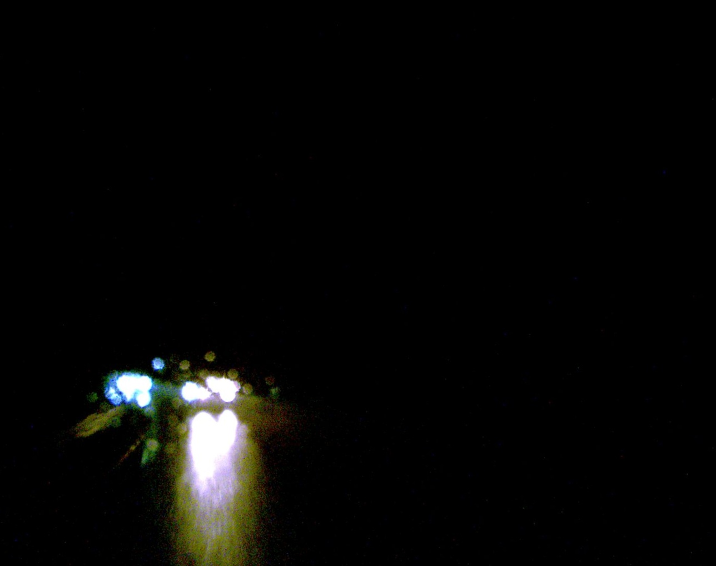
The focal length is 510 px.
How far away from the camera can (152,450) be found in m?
10.2

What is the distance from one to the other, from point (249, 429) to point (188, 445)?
3038 millimetres

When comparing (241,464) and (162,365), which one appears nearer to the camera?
(241,464)

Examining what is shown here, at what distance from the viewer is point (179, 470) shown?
8.01m

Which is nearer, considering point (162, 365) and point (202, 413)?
point (202, 413)

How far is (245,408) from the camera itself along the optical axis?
837 inches

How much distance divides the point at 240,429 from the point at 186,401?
590 inches

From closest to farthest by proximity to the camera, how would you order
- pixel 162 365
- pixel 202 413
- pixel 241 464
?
pixel 241 464 < pixel 202 413 < pixel 162 365

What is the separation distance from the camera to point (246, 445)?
10.8 m

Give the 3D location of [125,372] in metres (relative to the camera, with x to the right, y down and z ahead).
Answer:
(-34.84, 12.96, 71.62)

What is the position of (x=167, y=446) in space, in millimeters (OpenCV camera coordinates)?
(-4313, 3715, 10826)

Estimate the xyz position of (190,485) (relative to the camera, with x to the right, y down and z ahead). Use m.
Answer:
(-2.39, 2.96, 6.87)

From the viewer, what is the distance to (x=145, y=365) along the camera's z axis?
60.7 m

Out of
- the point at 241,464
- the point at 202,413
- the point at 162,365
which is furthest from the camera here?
the point at 162,365

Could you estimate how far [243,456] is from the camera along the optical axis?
942 centimetres

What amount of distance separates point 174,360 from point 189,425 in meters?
43.4

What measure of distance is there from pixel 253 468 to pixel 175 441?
4383 millimetres

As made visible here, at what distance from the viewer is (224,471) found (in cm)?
798

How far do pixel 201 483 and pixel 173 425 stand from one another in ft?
29.1

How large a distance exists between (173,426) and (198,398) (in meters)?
6.87

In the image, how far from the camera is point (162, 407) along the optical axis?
2323 cm

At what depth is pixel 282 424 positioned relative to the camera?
49.9ft
